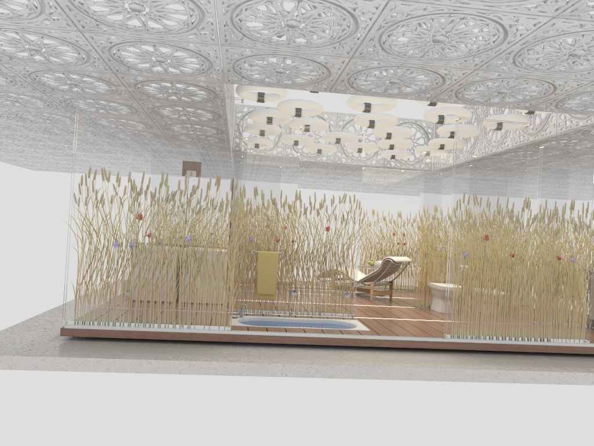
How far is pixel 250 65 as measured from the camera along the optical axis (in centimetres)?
589

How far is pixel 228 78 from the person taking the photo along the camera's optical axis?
5.68 metres

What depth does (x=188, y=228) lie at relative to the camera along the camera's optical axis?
5684 millimetres

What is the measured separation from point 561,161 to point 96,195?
17.8ft

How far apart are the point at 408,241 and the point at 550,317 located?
506 centimetres

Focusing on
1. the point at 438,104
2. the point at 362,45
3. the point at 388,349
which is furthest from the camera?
the point at 438,104

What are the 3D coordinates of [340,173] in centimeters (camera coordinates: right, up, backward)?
(60, 69, -715)

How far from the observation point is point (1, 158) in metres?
15.4

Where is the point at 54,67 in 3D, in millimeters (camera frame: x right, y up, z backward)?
(-2658, 1703, -5646)

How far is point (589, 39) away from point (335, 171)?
3.53 m

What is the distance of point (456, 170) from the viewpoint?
238 inches

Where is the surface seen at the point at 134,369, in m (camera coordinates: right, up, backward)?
(-1.57, -1.40, -4.95)

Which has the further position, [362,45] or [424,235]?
[424,235]

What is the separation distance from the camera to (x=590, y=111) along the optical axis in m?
6.16

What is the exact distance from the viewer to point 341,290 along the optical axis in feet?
23.1

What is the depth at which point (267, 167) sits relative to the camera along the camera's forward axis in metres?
7.04

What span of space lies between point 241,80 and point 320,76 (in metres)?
0.92

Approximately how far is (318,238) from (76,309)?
10.4 feet

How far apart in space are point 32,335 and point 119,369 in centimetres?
143

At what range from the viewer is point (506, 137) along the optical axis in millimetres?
6107

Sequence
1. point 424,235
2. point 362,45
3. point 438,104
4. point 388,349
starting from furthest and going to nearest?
point 424,235, point 438,104, point 388,349, point 362,45

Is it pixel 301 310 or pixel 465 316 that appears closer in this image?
pixel 465 316

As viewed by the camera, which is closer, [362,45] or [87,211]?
[362,45]
